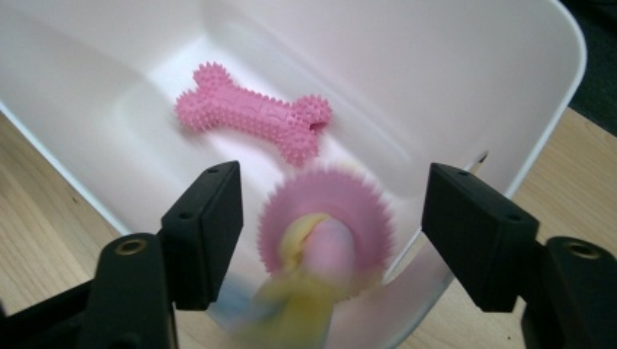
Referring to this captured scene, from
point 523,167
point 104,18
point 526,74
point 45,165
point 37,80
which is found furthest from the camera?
point 45,165

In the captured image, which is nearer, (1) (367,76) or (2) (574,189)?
(1) (367,76)

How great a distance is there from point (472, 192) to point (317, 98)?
17.6 cm

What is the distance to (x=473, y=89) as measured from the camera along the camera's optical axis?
180 millimetres

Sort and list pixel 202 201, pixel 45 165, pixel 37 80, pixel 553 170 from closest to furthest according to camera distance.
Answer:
pixel 202 201 → pixel 37 80 → pixel 45 165 → pixel 553 170

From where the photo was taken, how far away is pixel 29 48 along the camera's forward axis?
18.6 centimetres

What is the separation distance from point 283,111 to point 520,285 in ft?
0.63

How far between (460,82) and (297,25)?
0.453ft

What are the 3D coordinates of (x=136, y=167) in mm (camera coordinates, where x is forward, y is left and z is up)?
(243, 133, 5)

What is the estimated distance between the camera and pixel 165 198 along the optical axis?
238 millimetres

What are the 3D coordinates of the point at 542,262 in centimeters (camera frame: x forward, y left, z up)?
(6.5, -4.9, -1.8)

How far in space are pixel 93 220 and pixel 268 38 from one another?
0.21 m

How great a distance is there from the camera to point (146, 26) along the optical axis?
0.25 metres

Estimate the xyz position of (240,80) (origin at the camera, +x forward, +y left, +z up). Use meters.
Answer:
(0.277, 0.059, 0.082)

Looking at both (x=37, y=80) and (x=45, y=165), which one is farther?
(x=45, y=165)

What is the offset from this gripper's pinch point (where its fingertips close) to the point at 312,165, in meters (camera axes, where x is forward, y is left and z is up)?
(0.130, 0.006, 0.014)

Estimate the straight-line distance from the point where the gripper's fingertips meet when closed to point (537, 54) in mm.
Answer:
116

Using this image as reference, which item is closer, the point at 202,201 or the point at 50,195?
the point at 202,201

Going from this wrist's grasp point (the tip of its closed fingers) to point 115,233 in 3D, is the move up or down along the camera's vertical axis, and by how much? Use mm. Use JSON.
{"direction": "down", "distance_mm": 37}

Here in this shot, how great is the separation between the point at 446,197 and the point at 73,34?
10.04 inches

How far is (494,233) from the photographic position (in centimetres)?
7.0

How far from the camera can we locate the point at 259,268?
224 millimetres

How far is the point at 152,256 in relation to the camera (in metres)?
0.06

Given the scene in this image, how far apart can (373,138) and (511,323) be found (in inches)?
6.62

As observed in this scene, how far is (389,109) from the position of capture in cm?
24.3

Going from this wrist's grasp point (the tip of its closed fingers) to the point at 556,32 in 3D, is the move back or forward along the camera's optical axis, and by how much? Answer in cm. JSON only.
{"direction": "forward", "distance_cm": 2.1}

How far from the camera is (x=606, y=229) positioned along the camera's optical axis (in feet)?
0.84
